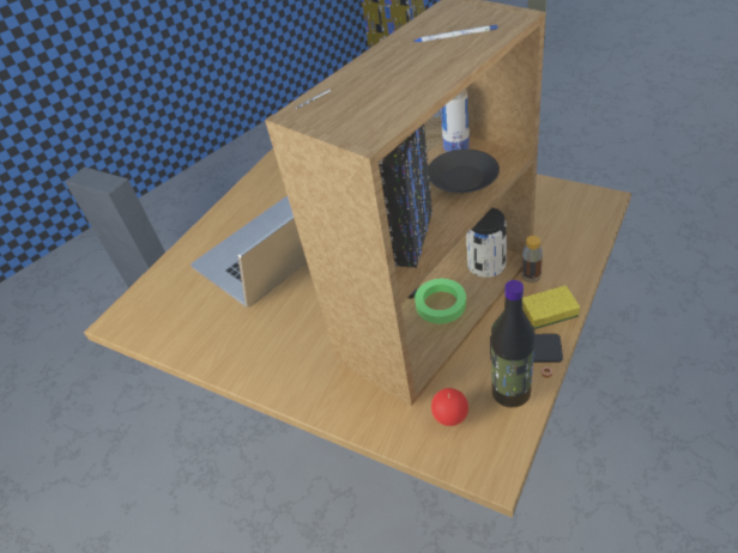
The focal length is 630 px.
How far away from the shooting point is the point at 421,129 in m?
1.012

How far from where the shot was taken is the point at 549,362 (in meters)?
1.258

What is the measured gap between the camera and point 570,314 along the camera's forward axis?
131.6cm

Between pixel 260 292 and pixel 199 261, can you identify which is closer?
pixel 260 292

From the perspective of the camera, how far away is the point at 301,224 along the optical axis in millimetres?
1053

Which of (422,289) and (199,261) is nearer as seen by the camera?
(422,289)

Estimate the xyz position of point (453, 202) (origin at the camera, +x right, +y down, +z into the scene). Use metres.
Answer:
(0.159, -0.139, 1.178)

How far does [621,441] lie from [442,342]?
3.614ft

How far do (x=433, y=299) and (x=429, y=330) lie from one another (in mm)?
88

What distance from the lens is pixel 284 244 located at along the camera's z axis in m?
1.411

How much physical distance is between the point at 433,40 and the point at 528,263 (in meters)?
0.560

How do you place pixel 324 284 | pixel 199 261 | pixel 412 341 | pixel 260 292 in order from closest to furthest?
pixel 324 284 < pixel 412 341 < pixel 260 292 < pixel 199 261

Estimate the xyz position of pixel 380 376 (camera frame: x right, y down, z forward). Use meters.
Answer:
(0.023, 0.196, 1.242)

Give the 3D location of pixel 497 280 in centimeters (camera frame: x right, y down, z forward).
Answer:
(29.1, 1.0, 141.3)

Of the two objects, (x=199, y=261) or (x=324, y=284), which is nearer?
(x=324, y=284)

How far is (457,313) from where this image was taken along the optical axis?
52.77 inches

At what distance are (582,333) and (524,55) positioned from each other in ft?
5.011

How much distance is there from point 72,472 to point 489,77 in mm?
2008

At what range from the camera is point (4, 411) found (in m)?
2.548

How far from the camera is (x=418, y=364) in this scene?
1286mm

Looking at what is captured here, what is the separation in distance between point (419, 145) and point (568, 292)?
0.535m

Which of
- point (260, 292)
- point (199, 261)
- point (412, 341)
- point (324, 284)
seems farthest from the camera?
point (199, 261)

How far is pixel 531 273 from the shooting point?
1392 mm
